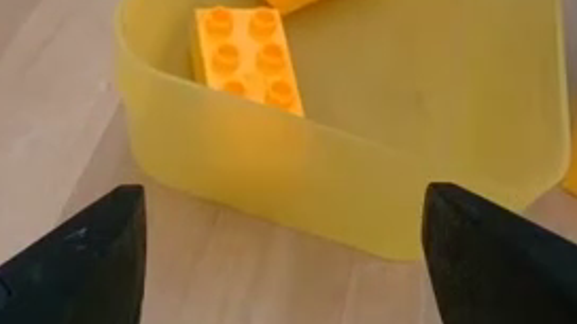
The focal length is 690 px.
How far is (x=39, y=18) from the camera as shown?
245mm

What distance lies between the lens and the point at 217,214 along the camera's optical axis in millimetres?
224

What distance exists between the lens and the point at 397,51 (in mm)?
283

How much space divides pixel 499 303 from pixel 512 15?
19.8cm

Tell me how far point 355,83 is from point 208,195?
0.261 feet

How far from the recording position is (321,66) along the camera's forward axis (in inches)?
10.57

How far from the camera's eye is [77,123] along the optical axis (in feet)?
0.745

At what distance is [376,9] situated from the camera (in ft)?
0.958

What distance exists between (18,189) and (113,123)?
0.039 meters

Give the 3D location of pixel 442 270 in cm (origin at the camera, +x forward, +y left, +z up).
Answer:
(10.1, -2.1, -1.5)

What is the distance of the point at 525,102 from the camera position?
21.8 cm

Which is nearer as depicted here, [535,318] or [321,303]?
[535,318]

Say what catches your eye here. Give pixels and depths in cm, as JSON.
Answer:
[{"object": "yellow bin", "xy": [385, 37], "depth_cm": 28.5}]

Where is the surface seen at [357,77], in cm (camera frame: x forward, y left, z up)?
(27.0, -2.6, 3.3)

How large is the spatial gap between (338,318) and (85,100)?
0.363 feet

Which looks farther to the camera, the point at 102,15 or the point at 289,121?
the point at 102,15

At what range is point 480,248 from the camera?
90 mm
